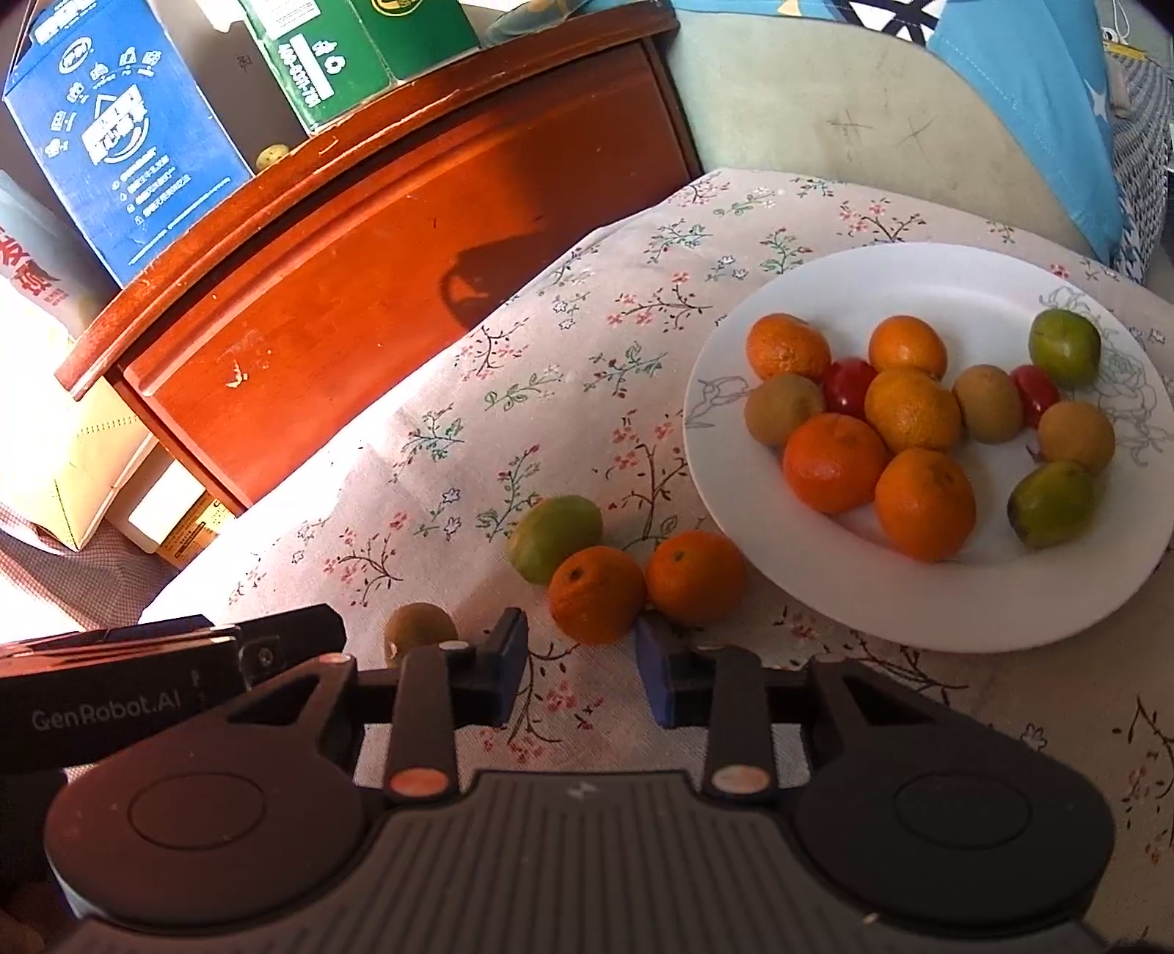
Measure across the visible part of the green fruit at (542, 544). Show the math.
Physical size ≈ 3.6 cm
Opposite edges: (513, 567), (595, 504)
Size in pixels = sqrt((595 - 513)^2 + (567 - 504)^2) = 103 px
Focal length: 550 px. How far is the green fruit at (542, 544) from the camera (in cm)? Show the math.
Depth = focal length * physical size / size in pixels = 550 * 3.6 / 103 = 19.2 cm
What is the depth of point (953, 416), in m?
0.139
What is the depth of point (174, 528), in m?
0.414
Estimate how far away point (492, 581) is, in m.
0.208
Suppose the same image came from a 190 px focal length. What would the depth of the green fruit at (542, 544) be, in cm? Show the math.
Depth = focal length * physical size / size in pixels = 190 * 3.6 / 103 = 6.6 cm
